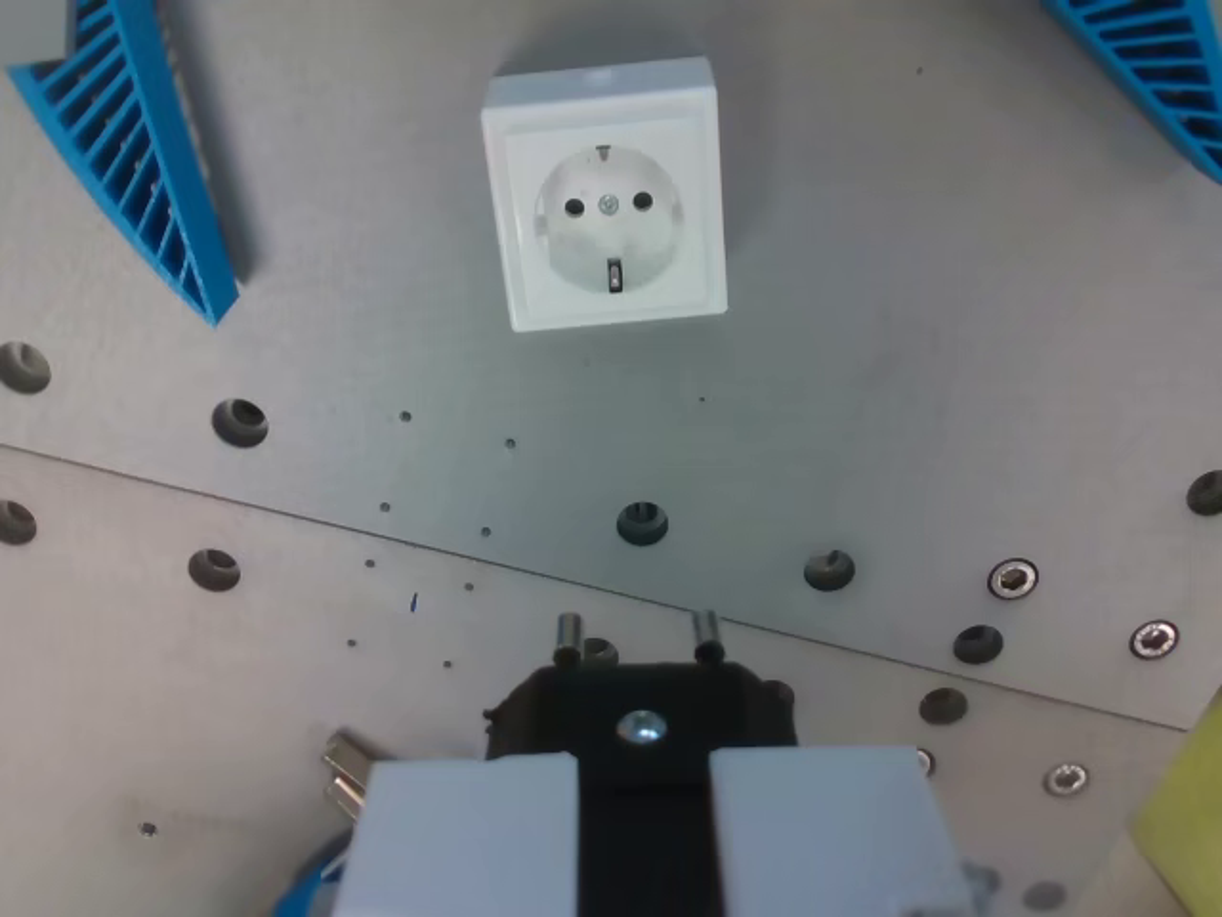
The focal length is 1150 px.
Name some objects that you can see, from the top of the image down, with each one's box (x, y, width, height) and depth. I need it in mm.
- blue plastic bracket: [11, 0, 228, 325]; 320 mm
- white power socket: [483, 57, 244, 274]; 317 mm

